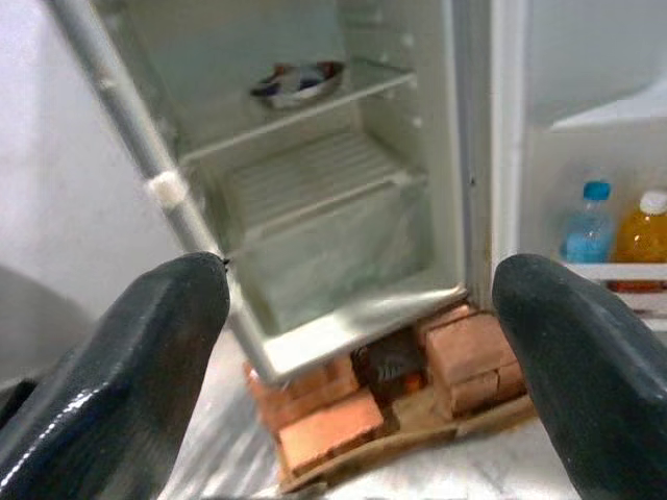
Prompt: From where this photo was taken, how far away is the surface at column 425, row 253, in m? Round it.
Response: 0.86 meters

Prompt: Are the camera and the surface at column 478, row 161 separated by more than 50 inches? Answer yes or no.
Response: no

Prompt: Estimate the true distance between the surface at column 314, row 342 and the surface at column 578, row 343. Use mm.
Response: 748 millimeters

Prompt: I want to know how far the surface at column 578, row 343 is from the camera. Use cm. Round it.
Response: 7 centimeters

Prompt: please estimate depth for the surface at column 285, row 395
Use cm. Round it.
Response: 82 centimeters

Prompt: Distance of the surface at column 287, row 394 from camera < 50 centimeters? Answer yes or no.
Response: no

